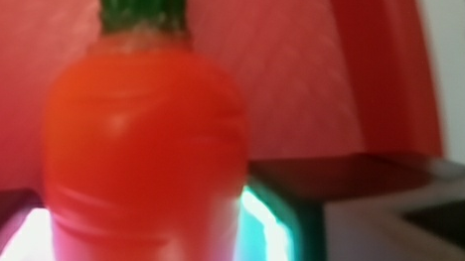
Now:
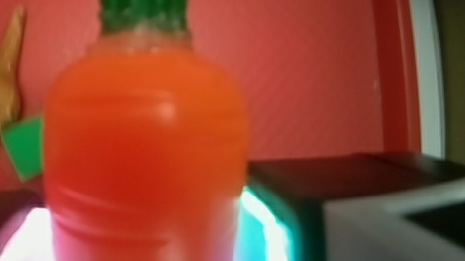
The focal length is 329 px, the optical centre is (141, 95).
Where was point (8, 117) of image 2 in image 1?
out of view
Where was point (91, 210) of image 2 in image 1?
on the gripper
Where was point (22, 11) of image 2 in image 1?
out of view
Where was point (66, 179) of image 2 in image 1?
on the gripper
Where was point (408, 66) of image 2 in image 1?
out of view
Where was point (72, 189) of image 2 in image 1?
on the gripper
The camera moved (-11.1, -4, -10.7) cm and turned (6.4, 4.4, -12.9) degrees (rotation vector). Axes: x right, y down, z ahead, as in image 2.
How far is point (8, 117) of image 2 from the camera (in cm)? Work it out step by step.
Same point in image 1: out of view, so can't triangulate
Depth ≈ 18.4 cm
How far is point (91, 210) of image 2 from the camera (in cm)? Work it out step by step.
Same point in image 1: it moves with the camera, so can't triangulate
Depth ≈ 6.5 cm
